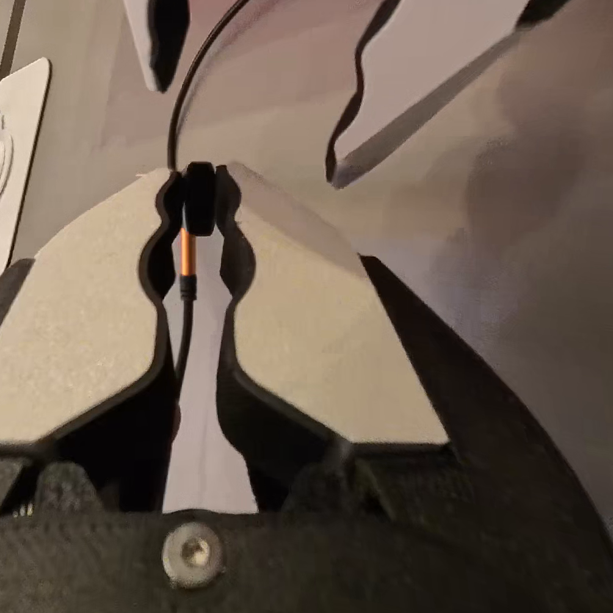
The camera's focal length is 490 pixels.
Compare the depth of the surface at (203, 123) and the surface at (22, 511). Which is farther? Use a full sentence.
Of the two, the surface at (203, 123) and the surface at (22, 511), the farther is the surface at (203, 123).
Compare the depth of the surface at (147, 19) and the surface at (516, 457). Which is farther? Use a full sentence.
Of the two, the surface at (147, 19) and the surface at (516, 457), the farther is the surface at (147, 19).
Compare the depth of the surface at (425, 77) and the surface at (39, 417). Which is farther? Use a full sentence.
Of the two, the surface at (425, 77) and the surface at (39, 417), the farther is the surface at (425, 77).
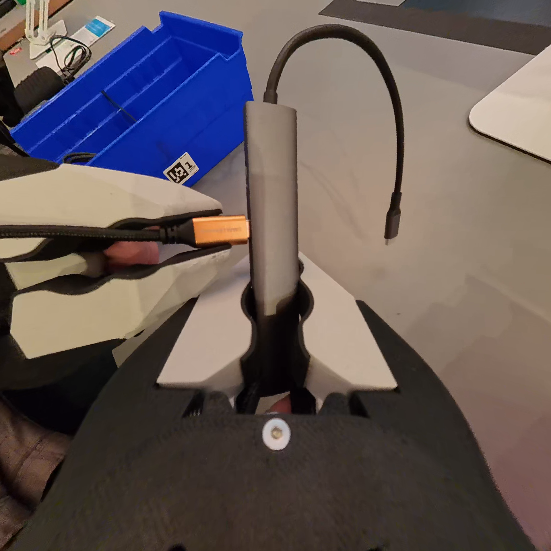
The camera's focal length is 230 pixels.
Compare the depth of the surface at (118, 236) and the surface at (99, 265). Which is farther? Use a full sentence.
Of the two, the surface at (118, 236) and the surface at (99, 265), the farther is the surface at (99, 265).
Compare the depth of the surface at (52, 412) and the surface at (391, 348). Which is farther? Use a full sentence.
Of the two, the surface at (52, 412) and the surface at (391, 348), the farther is the surface at (52, 412).
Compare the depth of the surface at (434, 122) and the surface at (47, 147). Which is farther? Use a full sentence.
Of the two, the surface at (434, 122) and the surface at (47, 147), the farther is the surface at (47, 147).
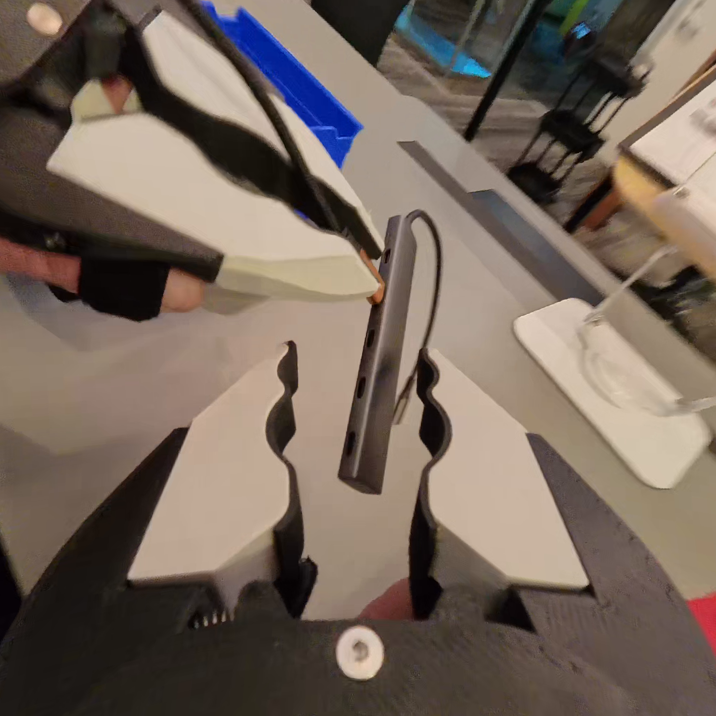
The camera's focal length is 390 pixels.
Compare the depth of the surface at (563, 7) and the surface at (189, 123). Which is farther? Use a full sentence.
Of the two, the surface at (563, 7) and the surface at (189, 123), the farther is the surface at (563, 7).
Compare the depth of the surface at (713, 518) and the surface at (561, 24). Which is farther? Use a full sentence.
Of the two, the surface at (713, 518) and the surface at (561, 24), the farther is the surface at (561, 24).
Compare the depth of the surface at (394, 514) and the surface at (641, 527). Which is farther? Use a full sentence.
Of the two, the surface at (394, 514) and the surface at (641, 527), the farther is the surface at (641, 527).
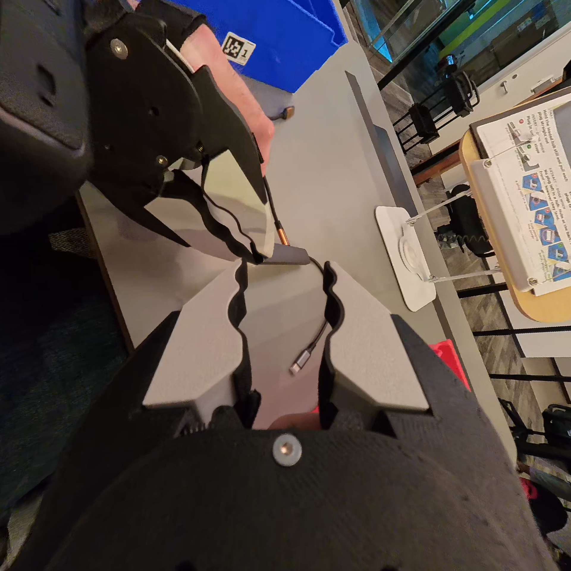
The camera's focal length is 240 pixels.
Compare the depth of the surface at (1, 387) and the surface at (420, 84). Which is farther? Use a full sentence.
Of the two, the surface at (1, 387) and the surface at (420, 84), the farther is the surface at (420, 84).
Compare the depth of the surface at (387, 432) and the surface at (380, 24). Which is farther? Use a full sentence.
Of the two, the surface at (387, 432) and the surface at (380, 24), the farther is the surface at (380, 24).
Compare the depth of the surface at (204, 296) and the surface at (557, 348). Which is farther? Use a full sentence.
Of the two, the surface at (204, 296) and the surface at (557, 348), the farther is the surface at (557, 348).
